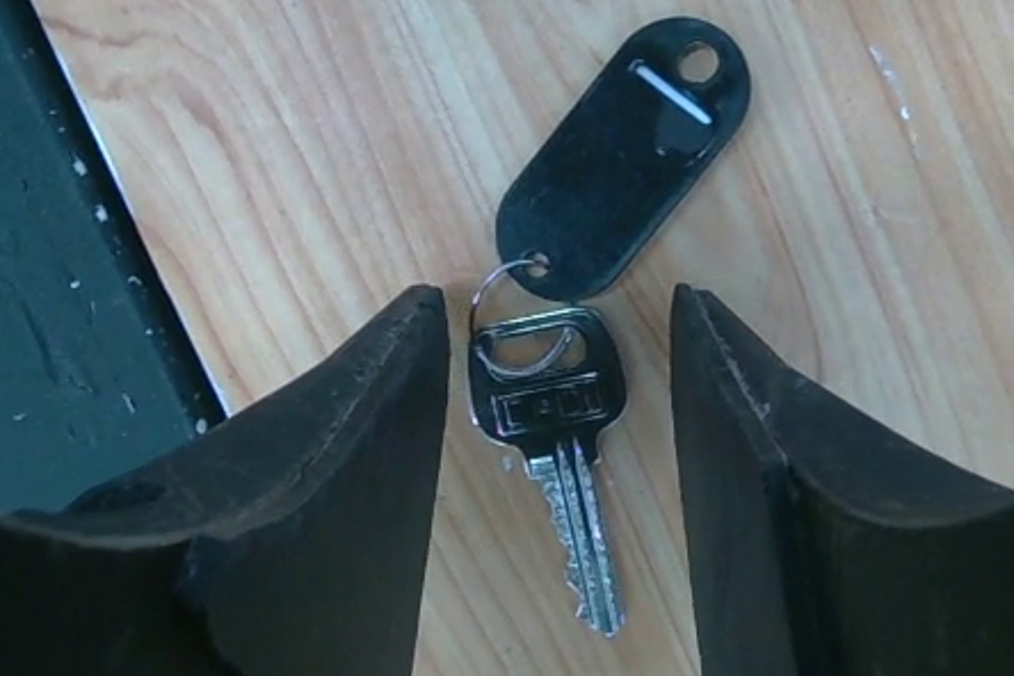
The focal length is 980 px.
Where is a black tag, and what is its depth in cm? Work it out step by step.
Location: (647, 126)
Edge pixels: (521, 282), (723, 34)
Span in the image = √((723 - 521)² + (282 - 34)²) = 320 px
Real span ≈ 5.0 cm
Depth = focal length × real span / span in the image = 980 × 5.0 / 320 = 15.3 cm
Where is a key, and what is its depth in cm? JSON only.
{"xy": [540, 407], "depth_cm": 15.4}
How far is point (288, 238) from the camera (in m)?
0.156
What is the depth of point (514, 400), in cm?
15.4
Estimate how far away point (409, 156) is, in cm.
15.4
